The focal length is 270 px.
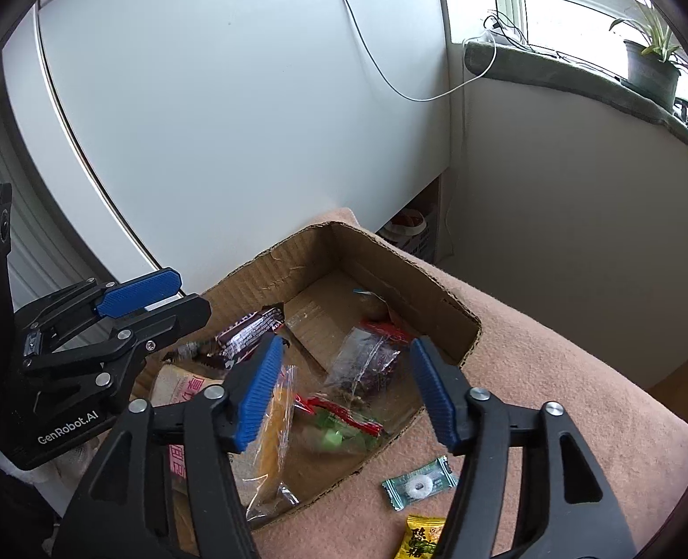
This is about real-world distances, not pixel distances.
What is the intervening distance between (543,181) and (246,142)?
0.561 metres

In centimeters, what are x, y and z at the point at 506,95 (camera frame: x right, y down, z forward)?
(32.0, -35.9, 37.1)

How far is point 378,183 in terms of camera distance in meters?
0.434

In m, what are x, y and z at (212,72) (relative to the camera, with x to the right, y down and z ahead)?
(-0.121, -0.188, 0.173)

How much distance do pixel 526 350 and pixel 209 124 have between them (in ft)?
1.129

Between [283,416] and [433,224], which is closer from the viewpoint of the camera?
[283,416]

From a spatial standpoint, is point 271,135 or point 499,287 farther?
point 499,287

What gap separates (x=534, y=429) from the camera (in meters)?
0.059

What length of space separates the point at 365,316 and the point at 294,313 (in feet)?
0.218

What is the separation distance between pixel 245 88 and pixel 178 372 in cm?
25.8

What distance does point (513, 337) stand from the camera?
0.192m

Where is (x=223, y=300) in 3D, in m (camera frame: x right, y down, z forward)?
(-0.102, 0.019, 0.215)

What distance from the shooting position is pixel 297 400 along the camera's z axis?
0.178 meters

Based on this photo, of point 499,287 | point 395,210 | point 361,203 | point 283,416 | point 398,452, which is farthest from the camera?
point 499,287

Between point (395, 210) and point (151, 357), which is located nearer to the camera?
point (151, 357)

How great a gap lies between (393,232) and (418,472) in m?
0.577

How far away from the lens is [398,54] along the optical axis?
31.2 cm

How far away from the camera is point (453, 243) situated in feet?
2.530

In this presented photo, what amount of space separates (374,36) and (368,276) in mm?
338

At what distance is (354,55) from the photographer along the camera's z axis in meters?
0.266

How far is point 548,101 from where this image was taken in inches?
12.30

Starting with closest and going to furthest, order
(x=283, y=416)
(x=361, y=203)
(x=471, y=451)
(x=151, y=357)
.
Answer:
(x=471, y=451) → (x=283, y=416) → (x=151, y=357) → (x=361, y=203)

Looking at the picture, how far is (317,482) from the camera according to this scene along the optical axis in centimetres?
15.2
